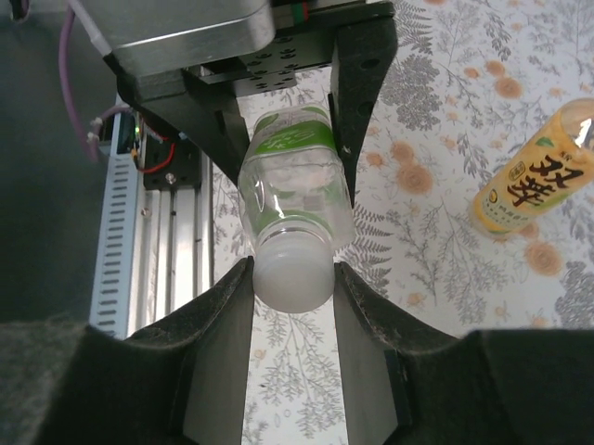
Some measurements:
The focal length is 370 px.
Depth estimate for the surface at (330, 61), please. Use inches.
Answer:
around 6.8in
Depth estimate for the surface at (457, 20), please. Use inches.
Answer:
around 23.2in
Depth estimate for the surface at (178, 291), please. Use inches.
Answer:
around 15.9in
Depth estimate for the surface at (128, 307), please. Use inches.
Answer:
around 15.6in
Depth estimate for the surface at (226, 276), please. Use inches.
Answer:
around 4.8in
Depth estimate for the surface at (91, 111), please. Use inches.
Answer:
around 20.0in
